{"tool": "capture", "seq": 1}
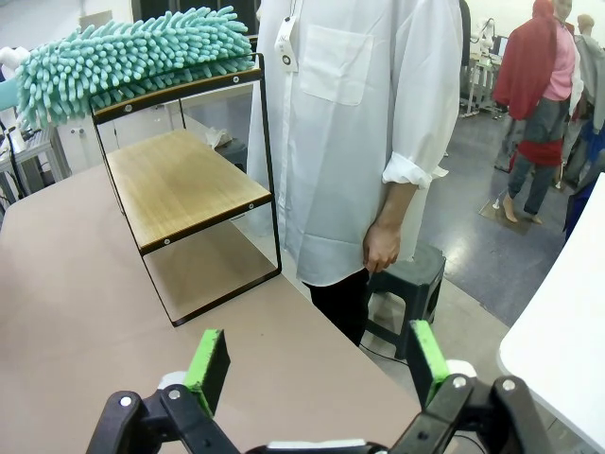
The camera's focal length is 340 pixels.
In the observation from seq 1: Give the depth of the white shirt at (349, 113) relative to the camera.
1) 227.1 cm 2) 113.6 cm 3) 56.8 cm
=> 3) 56.8 cm
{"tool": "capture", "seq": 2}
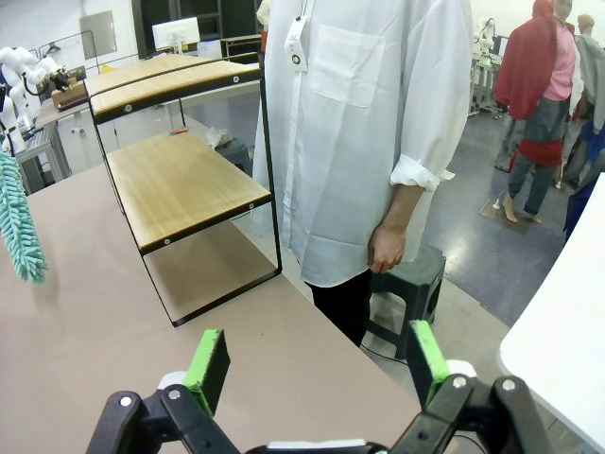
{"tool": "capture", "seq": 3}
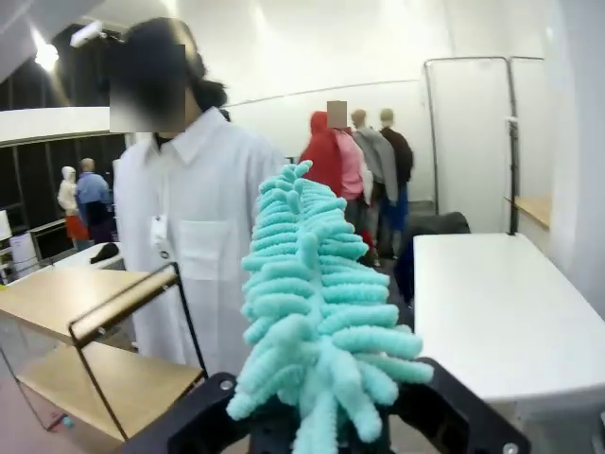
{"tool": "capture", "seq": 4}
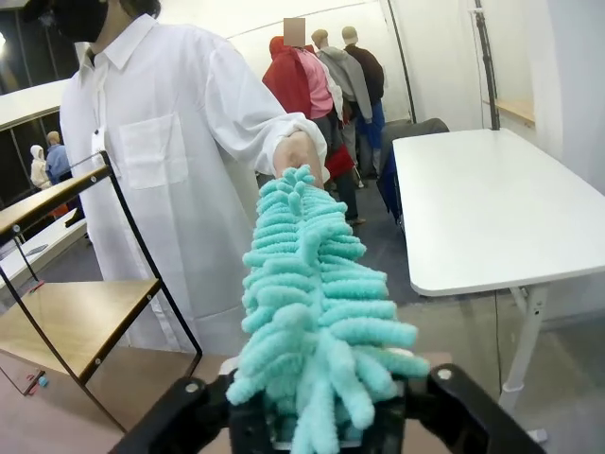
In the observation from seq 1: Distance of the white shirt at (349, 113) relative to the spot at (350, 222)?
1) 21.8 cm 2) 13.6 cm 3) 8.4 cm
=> 1) 21.8 cm
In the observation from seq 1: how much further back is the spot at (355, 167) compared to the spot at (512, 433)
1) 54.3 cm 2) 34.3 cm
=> 1) 54.3 cm
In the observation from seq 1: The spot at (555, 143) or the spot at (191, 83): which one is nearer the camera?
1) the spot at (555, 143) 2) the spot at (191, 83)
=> 2) the spot at (191, 83)
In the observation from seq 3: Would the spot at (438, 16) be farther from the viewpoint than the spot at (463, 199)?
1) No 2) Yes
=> 2) Yes
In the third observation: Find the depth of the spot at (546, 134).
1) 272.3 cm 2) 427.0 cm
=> 1) 272.3 cm
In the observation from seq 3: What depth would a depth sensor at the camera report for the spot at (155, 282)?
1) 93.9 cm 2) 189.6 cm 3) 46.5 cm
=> 3) 46.5 cm
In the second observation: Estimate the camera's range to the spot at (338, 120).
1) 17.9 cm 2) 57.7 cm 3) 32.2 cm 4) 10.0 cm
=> 2) 57.7 cm
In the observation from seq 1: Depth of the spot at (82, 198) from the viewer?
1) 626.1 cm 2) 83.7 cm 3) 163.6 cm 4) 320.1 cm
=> 2) 83.7 cm
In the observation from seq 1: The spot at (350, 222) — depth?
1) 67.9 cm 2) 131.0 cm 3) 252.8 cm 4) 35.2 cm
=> 1) 67.9 cm
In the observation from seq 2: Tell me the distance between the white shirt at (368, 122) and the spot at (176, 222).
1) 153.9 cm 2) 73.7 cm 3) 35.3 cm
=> 3) 35.3 cm
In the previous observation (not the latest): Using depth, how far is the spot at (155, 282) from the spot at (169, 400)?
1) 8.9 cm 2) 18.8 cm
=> 2) 18.8 cm
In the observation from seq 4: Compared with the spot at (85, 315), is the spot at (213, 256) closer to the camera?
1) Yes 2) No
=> 2) No
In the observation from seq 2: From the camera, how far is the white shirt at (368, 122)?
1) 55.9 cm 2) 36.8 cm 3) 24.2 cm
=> 1) 55.9 cm
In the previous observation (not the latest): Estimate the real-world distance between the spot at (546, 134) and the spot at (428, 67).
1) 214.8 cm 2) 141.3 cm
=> 2) 141.3 cm
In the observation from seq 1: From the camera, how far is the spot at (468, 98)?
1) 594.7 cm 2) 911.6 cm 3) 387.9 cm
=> 3) 387.9 cm
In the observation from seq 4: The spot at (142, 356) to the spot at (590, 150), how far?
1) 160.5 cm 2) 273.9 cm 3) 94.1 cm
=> 1) 160.5 cm
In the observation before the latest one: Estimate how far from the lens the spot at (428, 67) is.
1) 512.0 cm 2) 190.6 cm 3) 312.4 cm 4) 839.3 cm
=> 3) 312.4 cm
